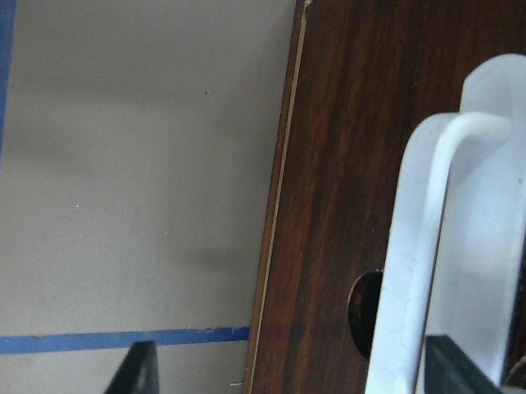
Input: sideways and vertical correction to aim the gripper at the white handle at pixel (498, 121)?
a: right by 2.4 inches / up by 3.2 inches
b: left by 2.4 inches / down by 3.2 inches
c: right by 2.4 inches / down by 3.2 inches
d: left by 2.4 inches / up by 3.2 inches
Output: a
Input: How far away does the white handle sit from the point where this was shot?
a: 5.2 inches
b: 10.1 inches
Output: a
